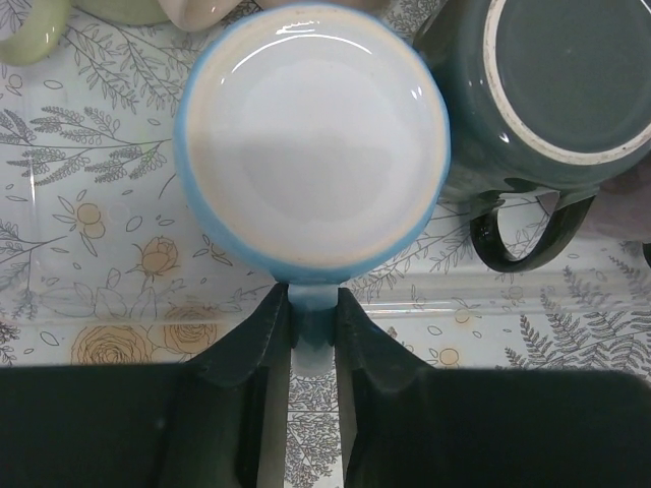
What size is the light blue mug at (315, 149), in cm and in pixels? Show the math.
Real size ≈ 7.6 cm
Opposite edges: (233, 25), (388, 258)
Size in pixels = √((388 − 233)² + (258 − 25)²) = 280 px
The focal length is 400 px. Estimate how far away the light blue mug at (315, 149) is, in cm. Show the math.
Depth = focal length × real size / size in pixels = 400 × 7.6 / 280 = 10.9 cm
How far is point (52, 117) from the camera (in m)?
0.185
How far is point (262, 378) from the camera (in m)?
0.069
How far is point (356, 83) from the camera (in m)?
0.110
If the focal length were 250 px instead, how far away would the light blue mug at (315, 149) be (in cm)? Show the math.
Depth = focal length × real size / size in pixels = 250 × 7.6 / 280 = 6.8 cm
